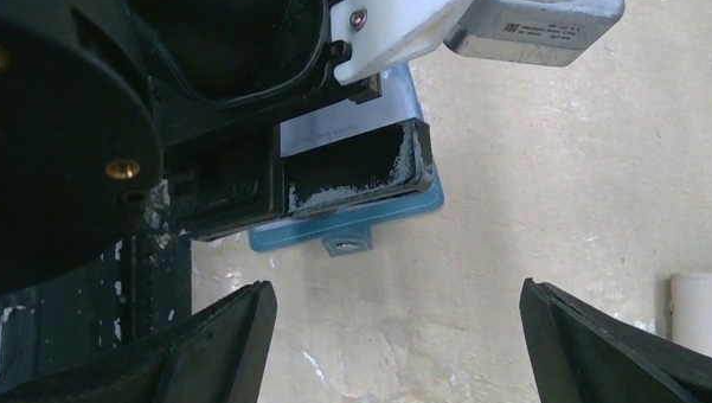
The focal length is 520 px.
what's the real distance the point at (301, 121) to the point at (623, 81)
7.8 inches.
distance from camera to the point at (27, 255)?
3.0 inches.
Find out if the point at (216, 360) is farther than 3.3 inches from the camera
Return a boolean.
True
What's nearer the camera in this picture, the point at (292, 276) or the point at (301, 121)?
The point at (301, 121).
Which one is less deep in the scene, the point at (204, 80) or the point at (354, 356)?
The point at (204, 80).
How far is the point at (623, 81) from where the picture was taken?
10.7 inches.
